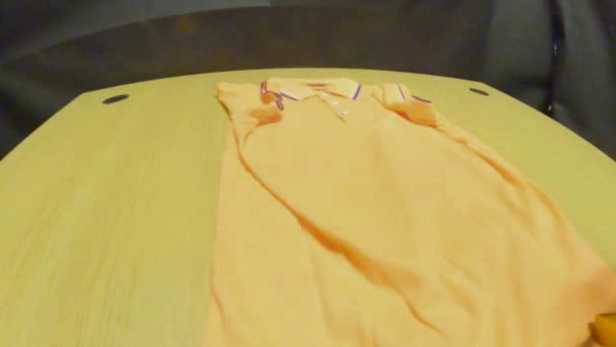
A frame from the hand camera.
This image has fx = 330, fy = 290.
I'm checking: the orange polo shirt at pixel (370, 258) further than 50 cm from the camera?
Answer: nope
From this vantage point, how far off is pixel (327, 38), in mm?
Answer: 781 mm
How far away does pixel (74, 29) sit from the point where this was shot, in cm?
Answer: 62.3 cm
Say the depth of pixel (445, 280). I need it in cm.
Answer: 20.6 cm
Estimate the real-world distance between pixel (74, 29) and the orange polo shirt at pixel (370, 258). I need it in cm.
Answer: 93.6 cm
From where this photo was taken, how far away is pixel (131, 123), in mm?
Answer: 470 mm
